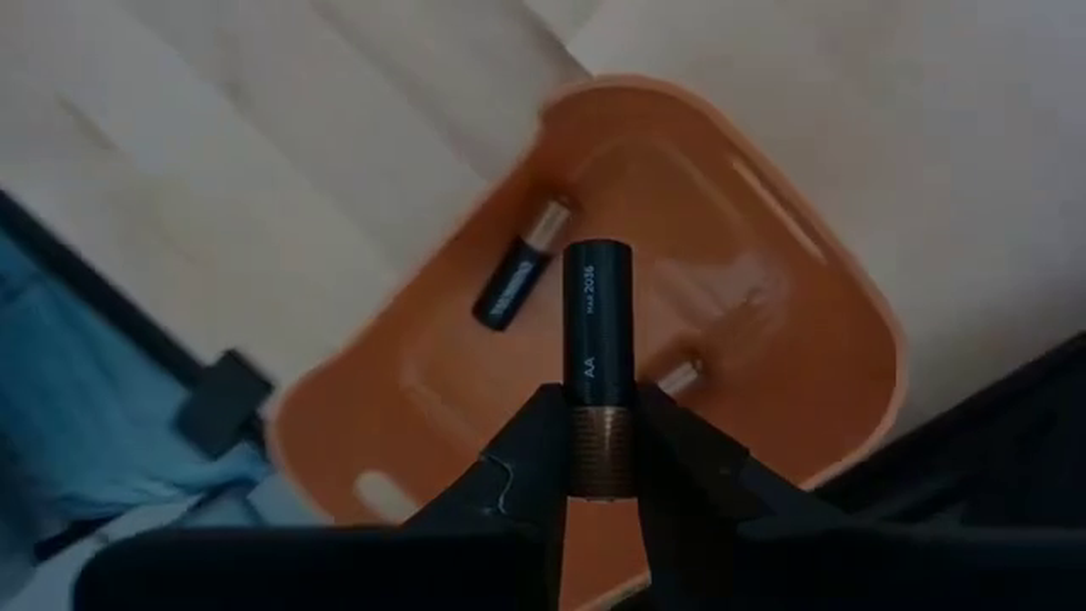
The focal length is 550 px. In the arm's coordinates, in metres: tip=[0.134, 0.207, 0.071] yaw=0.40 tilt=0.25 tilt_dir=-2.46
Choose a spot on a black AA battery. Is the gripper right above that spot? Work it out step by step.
Black AA battery: pixel (594, 323)
Going straight down, the gripper lands at: (601, 404)
Gap right in the image ≈ -0.001 m
Gap up in the image ≈ 0.019 m
Image right, in the arm's axes = (cos(yaw), sin(yaw)) = (cos(0.40), sin(0.40)) = (0.921, 0.389)
Image up, in the arm's axes = (-sin(yaw), cos(yaw)) = (-0.389, 0.921)
Move = gap right * image right + gap up * image up = -0.001 * (0.921, 0.389) + 0.019 * (-0.389, 0.921) = (-0.008, 0.017) m
Target = tip + move = (0.134, 0.207) + (-0.008, 0.017) = (0.126, 0.224) m
Distance to move = sqrt((-0.008)^2 + 0.017^2) = 0.019 m
Lined up (within 0.02 m)? 0.019 < 0.02, so yes
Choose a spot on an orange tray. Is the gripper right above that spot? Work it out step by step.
Orange tray: pixel (798, 341)
Going straight down, the gripper lands at: (601, 404)
Gap right in the image ≈ 0.051 m
Gap up in the image ≈ -0.016 m (as if seen from straight overhead; perspective puts the point's pixel above the landing spot)
Image right, in the arm's axes = (cos(yaw), sin(yaw)) = (cos(0.40), sin(0.40)) = (0.921, 0.389)
Image up, in the arm's axes = (-sin(yaw), cos(yaw)) = (-0.389, 0.921)
Move = gap right * image right + gap up * image up = 0.051 * (0.921, 0.389) + (-0.016) * (-0.389, 0.921) = (0.053, 0.005) m
Target = tip + move = (0.134, 0.207) + (0.053, 0.005) = (0.187, 0.212) m
Distance to move = sqrt(0.053^2 + 0.005^2) = 0.053 m
Lined up (within 0.02 m)? 0.053 >= 0.02, so no
